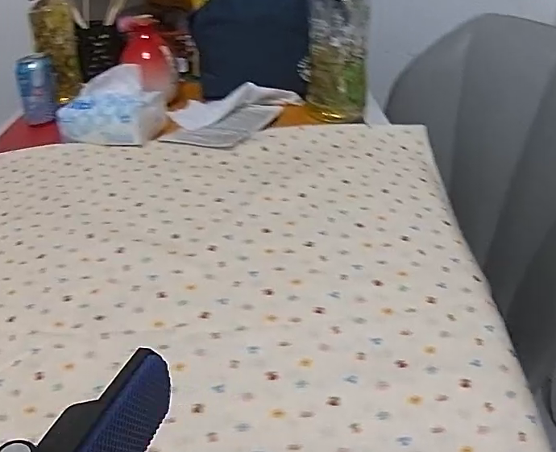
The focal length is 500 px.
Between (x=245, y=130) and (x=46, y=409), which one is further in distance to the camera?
(x=245, y=130)

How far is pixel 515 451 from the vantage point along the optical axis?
10.18 inches

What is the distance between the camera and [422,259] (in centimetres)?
42.8

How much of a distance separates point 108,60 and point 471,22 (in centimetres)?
68.1

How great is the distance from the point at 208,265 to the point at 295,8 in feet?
1.466

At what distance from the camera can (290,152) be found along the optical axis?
61.0cm

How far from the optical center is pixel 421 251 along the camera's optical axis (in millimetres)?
436

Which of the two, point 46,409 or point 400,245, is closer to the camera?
point 46,409

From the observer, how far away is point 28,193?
0.563 metres

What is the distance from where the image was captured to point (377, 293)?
393 mm

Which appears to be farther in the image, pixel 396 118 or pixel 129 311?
pixel 396 118

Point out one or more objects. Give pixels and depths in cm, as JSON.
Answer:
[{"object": "table", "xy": [242, 278], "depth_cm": 41.9}]

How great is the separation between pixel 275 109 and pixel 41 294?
44.9 cm

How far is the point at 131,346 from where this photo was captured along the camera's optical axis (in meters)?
0.357

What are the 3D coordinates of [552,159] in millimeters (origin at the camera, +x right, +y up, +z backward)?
(398, 98, -641)

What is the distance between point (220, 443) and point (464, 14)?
1056mm

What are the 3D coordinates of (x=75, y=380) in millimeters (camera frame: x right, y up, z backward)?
(-151, -111, -330)

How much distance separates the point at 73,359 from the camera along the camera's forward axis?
34.5 centimetres
